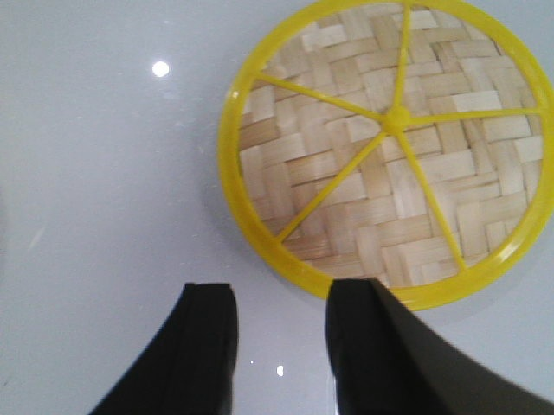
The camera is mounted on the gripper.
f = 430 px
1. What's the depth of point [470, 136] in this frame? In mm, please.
256 millimetres
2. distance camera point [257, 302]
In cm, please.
27.9 centimetres
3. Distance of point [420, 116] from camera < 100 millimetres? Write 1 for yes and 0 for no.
0
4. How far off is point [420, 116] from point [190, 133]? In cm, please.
15.4 centimetres
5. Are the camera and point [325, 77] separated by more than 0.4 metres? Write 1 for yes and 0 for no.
0
